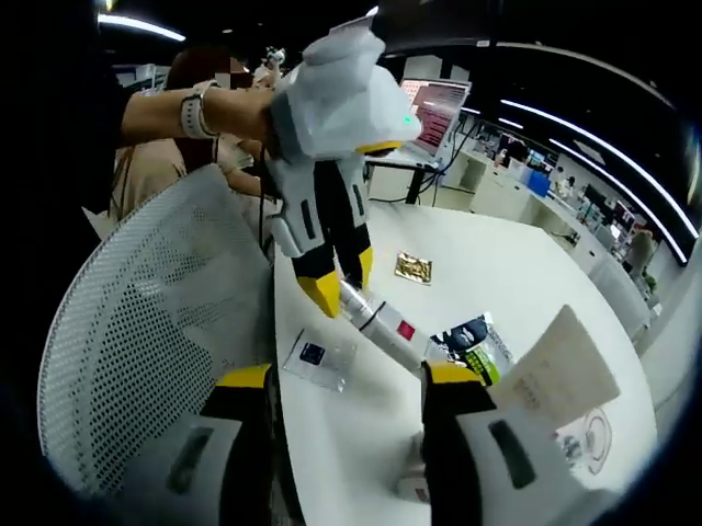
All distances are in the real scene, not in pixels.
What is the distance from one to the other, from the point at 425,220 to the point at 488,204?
2557 millimetres

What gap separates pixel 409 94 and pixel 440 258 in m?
0.535

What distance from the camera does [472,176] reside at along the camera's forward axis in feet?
10.248

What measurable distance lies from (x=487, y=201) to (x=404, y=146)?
8.240ft

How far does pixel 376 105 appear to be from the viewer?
0.090m

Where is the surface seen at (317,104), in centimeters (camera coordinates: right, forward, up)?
(-1.5, 9.3, 7.7)

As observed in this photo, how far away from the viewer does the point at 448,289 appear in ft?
1.158

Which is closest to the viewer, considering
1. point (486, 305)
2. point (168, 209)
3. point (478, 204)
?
point (168, 209)

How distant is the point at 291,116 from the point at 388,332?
0.540 feet

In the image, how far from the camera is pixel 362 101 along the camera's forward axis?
0.292 ft

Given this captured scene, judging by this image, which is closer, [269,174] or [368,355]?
[269,174]

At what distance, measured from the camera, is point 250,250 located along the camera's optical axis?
0.277 m

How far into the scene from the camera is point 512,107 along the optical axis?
331.2 centimetres

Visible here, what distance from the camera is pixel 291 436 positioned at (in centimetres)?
15.7

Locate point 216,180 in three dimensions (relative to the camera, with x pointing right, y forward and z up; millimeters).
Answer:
(-150, 219, 93)

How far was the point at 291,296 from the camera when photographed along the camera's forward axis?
0.287 m

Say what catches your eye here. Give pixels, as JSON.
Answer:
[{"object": "clear packet", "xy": [318, 358]}]

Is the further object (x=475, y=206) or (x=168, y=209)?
(x=475, y=206)
